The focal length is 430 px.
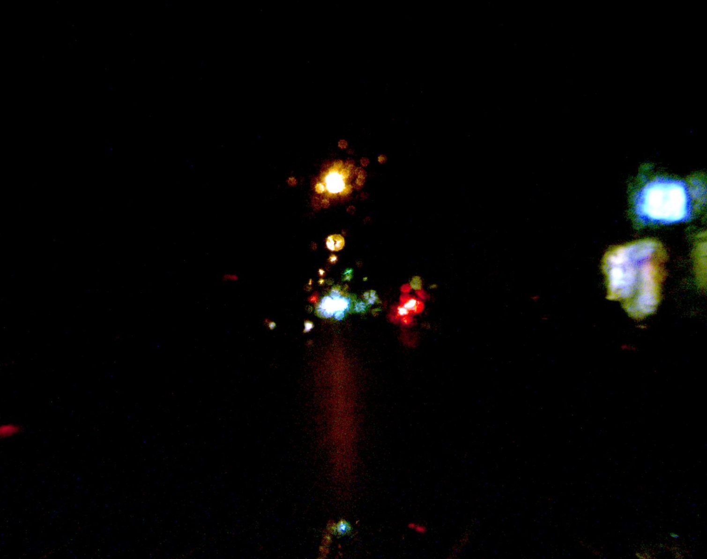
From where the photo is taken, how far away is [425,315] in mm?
20326

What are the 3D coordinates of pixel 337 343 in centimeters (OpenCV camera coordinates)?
(-61, 257, 1694)

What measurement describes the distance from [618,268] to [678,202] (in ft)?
9.36

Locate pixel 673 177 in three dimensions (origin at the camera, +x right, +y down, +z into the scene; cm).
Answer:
(763, -239, 1071)

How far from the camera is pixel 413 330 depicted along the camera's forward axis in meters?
23.4

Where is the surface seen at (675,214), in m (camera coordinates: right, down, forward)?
(7.34, -1.45, 10.19)

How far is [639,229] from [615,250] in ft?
2.84

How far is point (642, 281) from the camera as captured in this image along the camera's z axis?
1293 centimetres

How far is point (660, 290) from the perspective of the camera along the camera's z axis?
10948 millimetres

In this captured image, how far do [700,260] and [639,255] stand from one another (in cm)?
134

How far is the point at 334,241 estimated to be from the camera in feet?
169

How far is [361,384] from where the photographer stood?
338 inches

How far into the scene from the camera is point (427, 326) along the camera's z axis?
20.1 metres

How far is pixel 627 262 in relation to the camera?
40.4 feet

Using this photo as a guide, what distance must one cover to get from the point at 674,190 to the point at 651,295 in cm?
338

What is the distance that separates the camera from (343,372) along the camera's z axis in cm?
1006
